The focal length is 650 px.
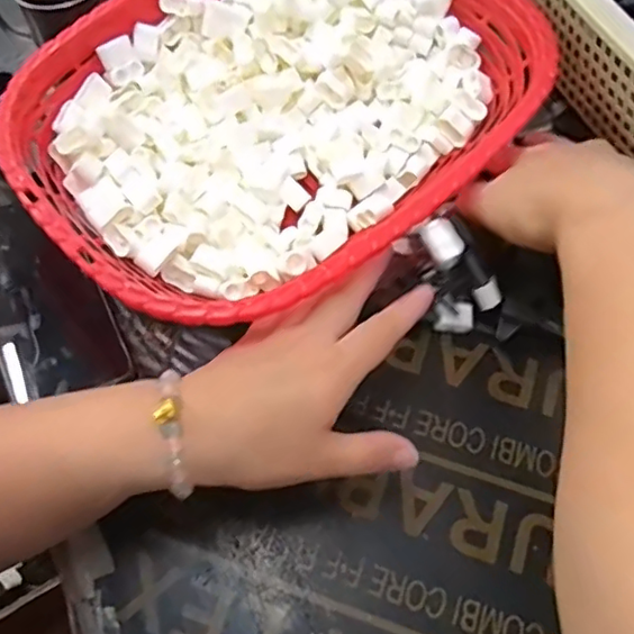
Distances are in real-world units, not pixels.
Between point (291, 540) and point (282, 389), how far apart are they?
105 mm

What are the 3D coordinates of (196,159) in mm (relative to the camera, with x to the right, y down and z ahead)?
(-85, -111, 459)

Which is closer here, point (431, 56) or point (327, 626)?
point (327, 626)

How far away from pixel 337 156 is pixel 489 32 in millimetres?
145

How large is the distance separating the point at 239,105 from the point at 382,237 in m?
0.181

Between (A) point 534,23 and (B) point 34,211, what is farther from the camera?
(A) point 534,23

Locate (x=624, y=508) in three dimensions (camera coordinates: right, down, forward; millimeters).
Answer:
(112, 70, 244)

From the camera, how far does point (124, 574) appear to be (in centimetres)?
36.7

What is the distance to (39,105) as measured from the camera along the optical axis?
0.435 metres

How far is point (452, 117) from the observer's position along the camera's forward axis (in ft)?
1.527

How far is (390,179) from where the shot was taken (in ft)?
1.561

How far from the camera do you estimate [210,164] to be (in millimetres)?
462

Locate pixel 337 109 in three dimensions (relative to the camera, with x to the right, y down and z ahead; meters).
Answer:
(0.015, -0.155, 0.495)

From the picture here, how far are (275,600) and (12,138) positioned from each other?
1.057 ft

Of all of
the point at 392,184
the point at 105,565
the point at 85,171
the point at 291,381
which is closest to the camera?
the point at 291,381

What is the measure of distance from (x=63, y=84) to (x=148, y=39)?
0.071 meters

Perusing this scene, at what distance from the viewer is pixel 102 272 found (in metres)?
0.358

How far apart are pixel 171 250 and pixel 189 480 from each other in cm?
16.3

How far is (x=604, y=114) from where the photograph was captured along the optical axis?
0.478 metres

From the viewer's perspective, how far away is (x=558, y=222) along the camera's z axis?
0.340m

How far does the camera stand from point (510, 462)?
40.2 centimetres

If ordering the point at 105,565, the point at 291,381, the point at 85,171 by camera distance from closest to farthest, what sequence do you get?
the point at 291,381, the point at 105,565, the point at 85,171

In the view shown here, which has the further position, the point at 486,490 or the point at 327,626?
the point at 486,490
